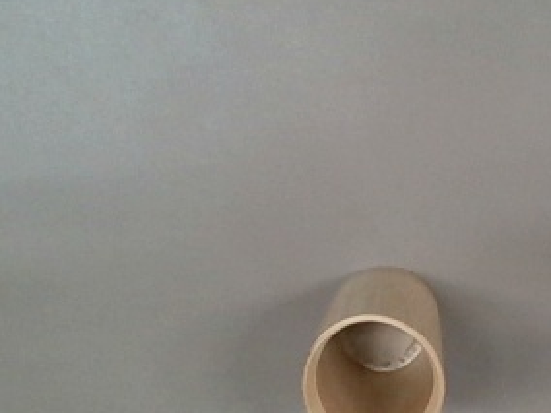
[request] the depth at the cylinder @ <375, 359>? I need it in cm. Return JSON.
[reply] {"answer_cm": 51.6}
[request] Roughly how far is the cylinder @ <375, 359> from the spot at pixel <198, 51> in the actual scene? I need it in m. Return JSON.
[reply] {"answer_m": 0.240}
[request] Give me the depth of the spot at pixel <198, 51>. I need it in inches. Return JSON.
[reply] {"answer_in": 20.5}
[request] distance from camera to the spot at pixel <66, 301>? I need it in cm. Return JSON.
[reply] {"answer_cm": 56.7}
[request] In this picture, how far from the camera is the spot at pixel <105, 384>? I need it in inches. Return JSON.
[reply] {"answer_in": 22.5}
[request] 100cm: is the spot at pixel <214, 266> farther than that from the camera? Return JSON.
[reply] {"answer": false}
